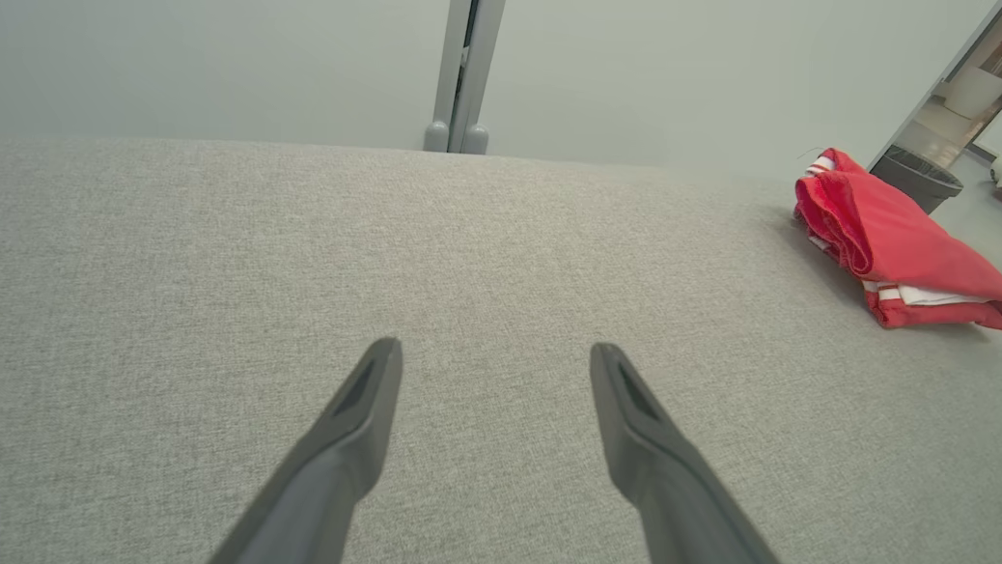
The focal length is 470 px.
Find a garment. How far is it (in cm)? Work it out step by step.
Pixel: (902, 245)
Opposite edges: (796, 181), (973, 324)
Size in the image = √((973 − 796)² + (324 − 181)²) = 228 px
Actual size ≈ 20.0 cm
Distance from the camera = focal length × actual size ÷ size in the image = 470 × 20.0 ÷ 228 = 41.2 cm
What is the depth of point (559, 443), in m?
0.232
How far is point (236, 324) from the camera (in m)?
0.234
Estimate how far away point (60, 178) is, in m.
0.287
